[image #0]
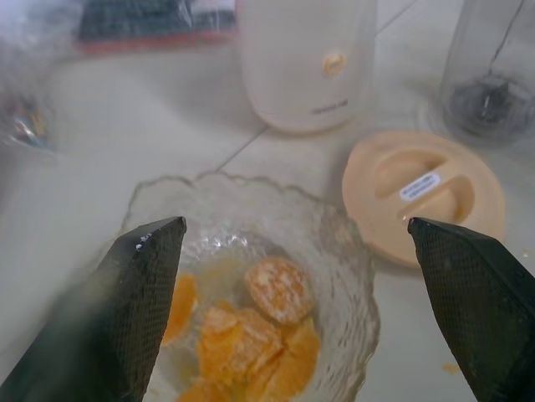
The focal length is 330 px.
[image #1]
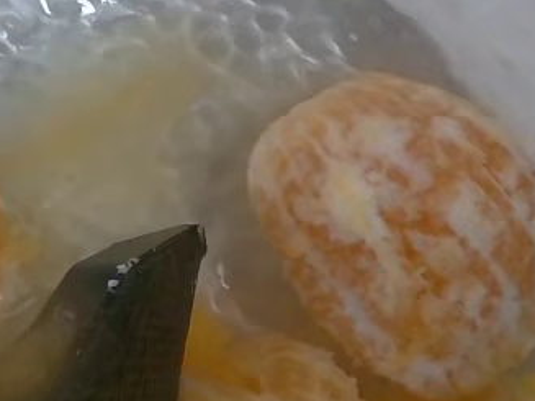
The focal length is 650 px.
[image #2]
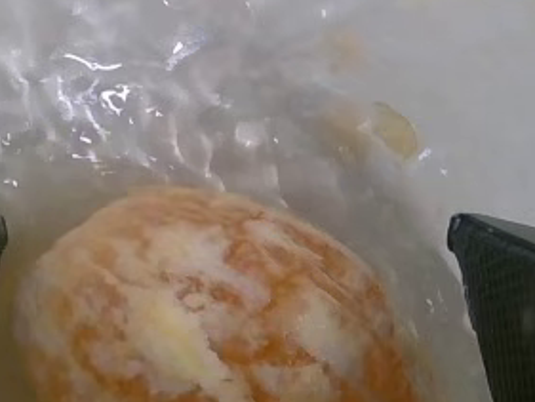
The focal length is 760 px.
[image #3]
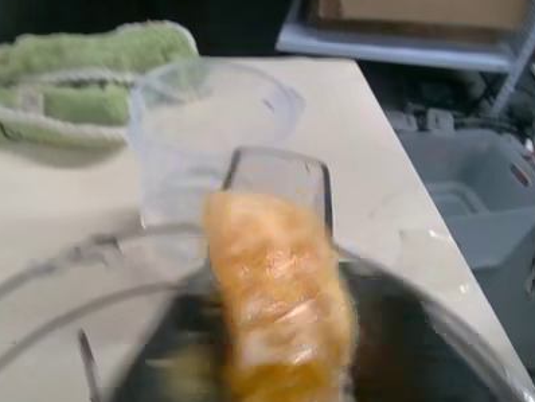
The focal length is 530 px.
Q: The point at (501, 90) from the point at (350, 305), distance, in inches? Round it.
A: 59 inches
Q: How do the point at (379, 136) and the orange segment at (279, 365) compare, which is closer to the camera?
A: the orange segment at (279, 365)
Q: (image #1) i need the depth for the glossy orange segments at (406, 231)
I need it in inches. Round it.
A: 4 inches
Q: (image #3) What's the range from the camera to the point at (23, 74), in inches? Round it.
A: 17 inches
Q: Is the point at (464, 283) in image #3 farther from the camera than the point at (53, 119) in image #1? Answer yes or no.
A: yes
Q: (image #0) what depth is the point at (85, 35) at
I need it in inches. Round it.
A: 17 inches
